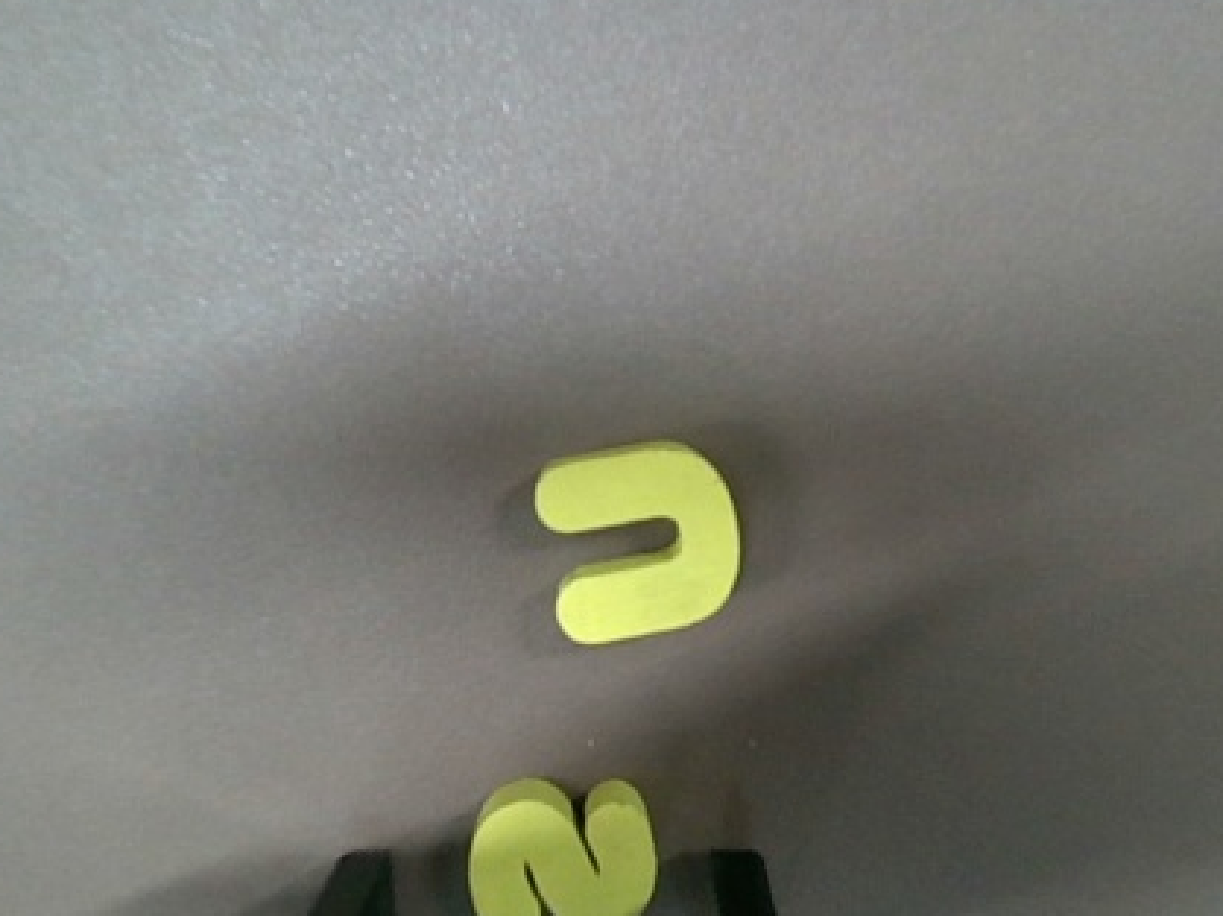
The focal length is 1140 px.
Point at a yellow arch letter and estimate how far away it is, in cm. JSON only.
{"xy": [531, 844], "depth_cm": 14.8}
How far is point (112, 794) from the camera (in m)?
0.15
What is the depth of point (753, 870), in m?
0.15
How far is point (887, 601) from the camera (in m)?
0.15
